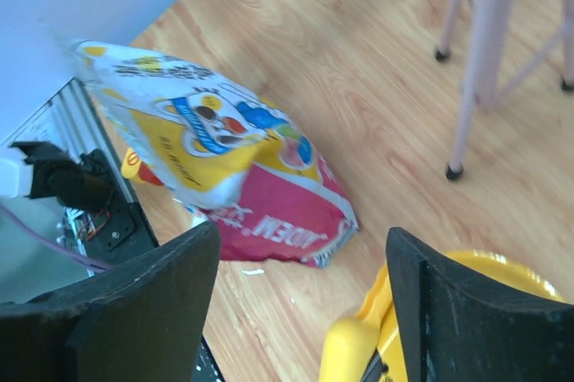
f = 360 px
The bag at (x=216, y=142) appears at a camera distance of 0.332 m.
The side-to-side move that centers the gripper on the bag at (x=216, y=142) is 0.086 m left.
